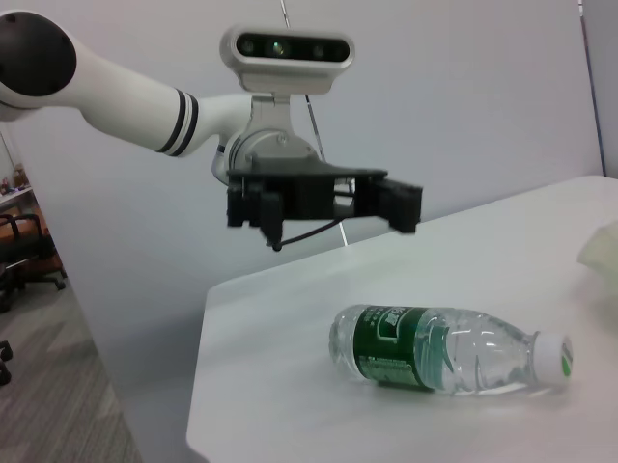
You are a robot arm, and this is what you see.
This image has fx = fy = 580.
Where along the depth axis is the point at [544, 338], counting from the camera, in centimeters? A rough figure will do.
39 cm.

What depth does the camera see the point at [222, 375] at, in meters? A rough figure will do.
0.56 m.

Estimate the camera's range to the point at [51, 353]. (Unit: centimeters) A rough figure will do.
300 cm.

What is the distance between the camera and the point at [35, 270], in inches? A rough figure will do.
173 in.

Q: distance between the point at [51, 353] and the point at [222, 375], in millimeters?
2781 mm.

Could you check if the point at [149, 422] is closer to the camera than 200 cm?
Yes.

